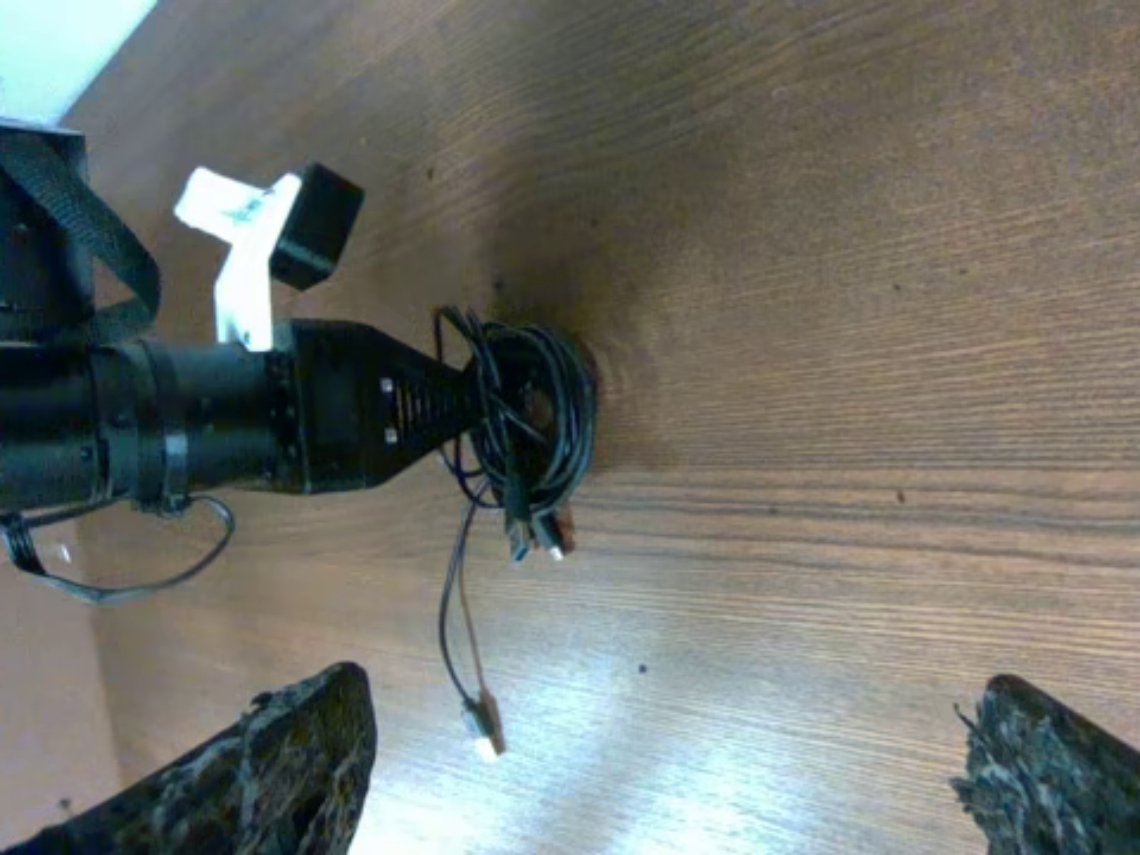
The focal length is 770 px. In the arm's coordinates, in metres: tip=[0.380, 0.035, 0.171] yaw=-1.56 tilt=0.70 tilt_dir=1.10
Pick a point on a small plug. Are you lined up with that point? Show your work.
Small plug: at (476, 713)
Going straight down, the gripper lands at: (1032, 483)
Gap right in the picture ≈ -0.282 m
Gap up in the picture ≈ -0.166 m
Picture right, in the arm's axes = (cos(yaw), sin(yaw)) = (cos(-1.56), sin(-1.56)) = (0.011, -1.000)
Picture up, in the arm's axes = (-sin(yaw), cos(yaw)) = (1.000, 0.011)
Move = gap right × picture right + gap up × picture up = -0.282 × (0.011, -1.000) + (-0.166) × (1.000, 0.011) = (-0.169, 0.280) m
Goal = tip + move = (0.380, 0.035) + (-0.169, 0.280) = (0.211, 0.315) m
Distance to move = √((-0.169)² + 0.280²) = 0.327 m
Lined up (within 0.02 m)? 0.327 ≥ 0.02, so no
